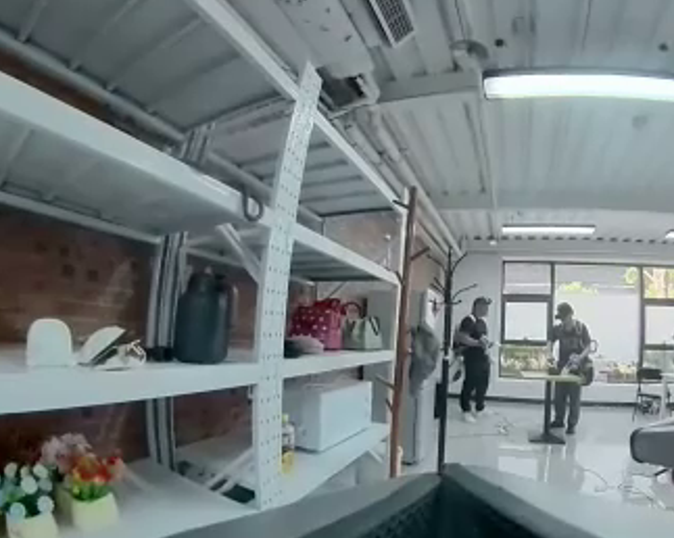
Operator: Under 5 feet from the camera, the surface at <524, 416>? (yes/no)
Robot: No.
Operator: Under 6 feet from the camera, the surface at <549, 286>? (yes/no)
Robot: No.
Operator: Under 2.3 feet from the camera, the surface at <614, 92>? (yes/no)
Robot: No.
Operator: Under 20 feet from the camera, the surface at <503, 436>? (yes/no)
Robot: Yes.
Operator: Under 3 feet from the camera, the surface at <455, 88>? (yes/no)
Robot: No.
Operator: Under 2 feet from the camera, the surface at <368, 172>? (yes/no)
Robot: No.
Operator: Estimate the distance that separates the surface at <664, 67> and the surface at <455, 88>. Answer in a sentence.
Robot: They're about 4.5 feet apart.
